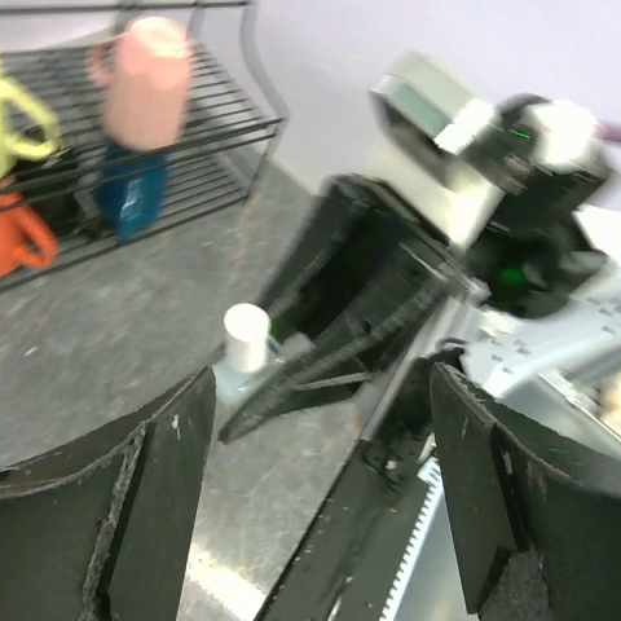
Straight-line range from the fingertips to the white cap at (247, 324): 0.052 meters.
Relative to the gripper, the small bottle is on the left.
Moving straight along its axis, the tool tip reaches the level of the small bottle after 0.035 meters.
